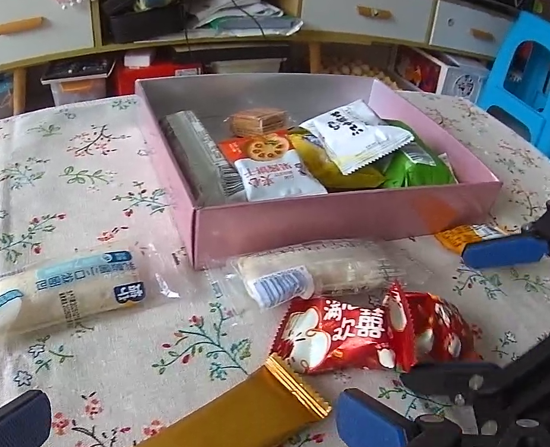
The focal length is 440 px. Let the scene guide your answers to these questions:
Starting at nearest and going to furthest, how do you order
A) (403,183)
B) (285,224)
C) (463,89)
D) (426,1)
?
1. (285,224)
2. (403,183)
3. (426,1)
4. (463,89)

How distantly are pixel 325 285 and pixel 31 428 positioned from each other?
0.535ft

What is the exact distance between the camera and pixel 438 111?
0.533m

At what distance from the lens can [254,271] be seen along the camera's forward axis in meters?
0.231

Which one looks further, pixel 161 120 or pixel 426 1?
pixel 426 1

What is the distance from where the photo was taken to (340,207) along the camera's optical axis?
0.264 metres

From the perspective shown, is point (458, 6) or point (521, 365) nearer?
point (521, 365)

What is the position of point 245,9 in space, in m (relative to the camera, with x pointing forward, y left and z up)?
(1.073, 0.054, 0.568)

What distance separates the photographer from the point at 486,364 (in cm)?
16.6

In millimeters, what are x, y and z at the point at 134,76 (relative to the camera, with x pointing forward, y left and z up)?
(1057, 343, 388)

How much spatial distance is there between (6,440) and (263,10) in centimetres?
118.5

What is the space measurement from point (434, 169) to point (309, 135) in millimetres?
105

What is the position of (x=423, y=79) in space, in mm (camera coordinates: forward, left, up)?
(1487, -550, 526)

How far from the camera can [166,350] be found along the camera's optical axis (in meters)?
0.208

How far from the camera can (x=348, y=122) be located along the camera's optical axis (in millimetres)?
328

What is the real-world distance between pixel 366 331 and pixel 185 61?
41.36 inches

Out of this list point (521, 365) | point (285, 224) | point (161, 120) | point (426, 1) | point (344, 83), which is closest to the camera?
point (521, 365)

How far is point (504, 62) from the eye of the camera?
1.301 meters

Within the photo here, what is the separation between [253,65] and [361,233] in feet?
3.286

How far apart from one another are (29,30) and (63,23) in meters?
0.083

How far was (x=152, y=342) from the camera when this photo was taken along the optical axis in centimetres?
21.0

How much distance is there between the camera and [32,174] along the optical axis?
307 millimetres

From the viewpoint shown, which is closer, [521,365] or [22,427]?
[22,427]
